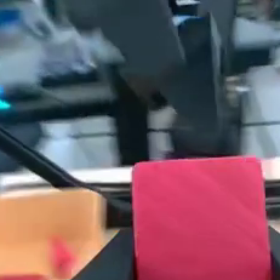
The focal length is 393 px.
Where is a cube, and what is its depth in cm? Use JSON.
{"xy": [200, 222], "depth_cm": 8.7}
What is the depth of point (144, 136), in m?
0.99
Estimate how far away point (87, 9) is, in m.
0.16
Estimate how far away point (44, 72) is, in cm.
114.3
